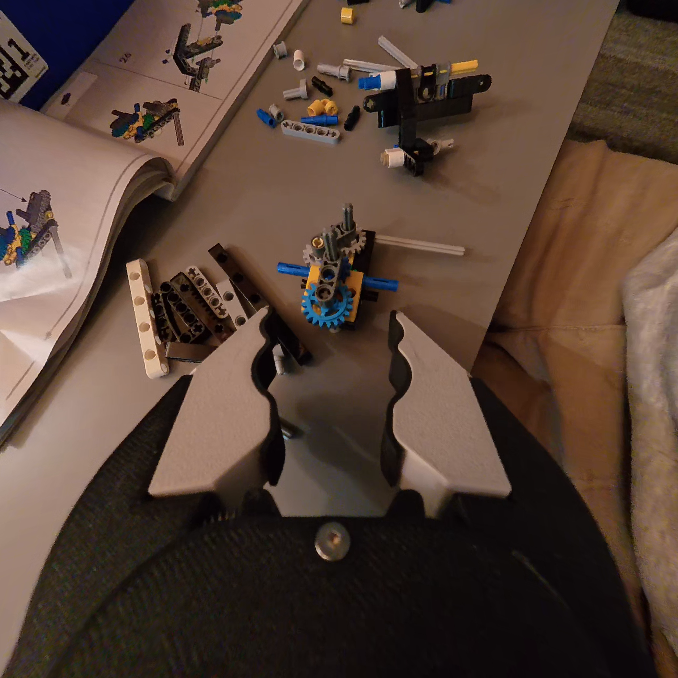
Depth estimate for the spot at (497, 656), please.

about 3.8 cm

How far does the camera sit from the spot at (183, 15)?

about 22.1 cm

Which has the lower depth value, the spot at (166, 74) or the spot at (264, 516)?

the spot at (264, 516)

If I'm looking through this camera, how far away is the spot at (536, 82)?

about 18.9 cm

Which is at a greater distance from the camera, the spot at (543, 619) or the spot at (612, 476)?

the spot at (612, 476)

